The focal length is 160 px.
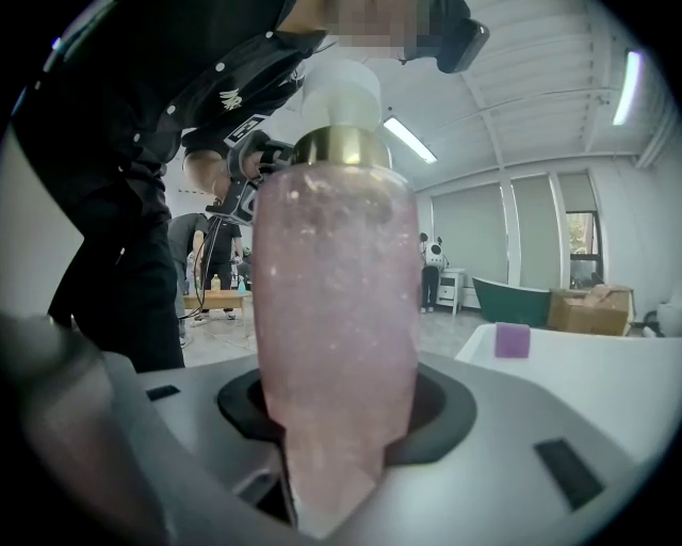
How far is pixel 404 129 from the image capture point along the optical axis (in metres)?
1.569

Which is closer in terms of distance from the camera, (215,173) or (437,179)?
(215,173)

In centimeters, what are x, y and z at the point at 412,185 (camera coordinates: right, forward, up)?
(165.7, 343.1, 207.2)

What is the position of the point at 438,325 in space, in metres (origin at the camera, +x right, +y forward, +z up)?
(1.330, 2.012, -0.776)

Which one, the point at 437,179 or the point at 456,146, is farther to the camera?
the point at 437,179

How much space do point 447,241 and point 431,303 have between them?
4.808ft

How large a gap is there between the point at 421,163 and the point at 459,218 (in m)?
1.385

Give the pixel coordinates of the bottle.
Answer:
[335, 319]

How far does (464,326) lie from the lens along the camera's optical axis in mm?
1871

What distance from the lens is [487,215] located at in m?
2.442

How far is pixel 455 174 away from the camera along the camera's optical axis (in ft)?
8.733

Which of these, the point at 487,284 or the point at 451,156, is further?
the point at 451,156

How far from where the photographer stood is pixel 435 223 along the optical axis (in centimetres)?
333.2

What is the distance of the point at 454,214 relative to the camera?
117.17 inches

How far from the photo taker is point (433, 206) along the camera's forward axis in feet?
10.985

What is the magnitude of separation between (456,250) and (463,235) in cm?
34.1

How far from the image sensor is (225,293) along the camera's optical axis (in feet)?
5.115

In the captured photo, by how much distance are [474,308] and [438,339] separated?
1.747 meters
